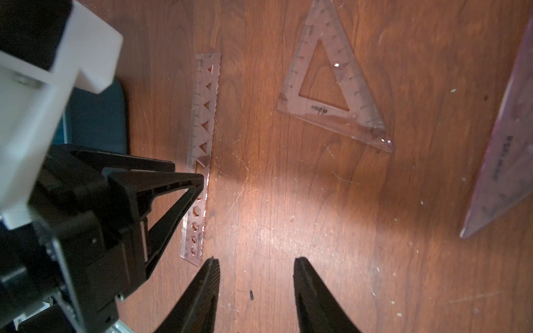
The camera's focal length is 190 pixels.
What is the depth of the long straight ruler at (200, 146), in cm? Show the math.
Actual size ~ 20.4 cm
Edges: (191, 262), (208, 53)
Size in the image = sqrt((208 - 191)**2 + (262 - 53)**2) = 210 px
Distance from the camera = focal length * actual size / size in the image = 190 * 20.4 / 210 = 18.5 cm
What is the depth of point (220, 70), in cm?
17.2
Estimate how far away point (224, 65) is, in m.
0.170
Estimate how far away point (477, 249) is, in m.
0.106
